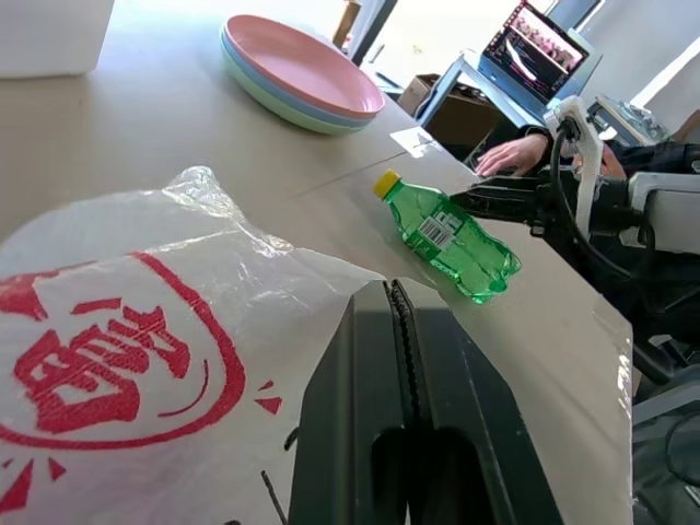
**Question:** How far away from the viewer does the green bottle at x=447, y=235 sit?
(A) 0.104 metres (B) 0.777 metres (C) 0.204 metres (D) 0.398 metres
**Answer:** (D)

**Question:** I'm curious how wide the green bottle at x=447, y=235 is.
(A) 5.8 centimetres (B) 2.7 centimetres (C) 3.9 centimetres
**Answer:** (A)

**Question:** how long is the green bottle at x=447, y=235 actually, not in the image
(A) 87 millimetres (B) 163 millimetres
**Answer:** (B)

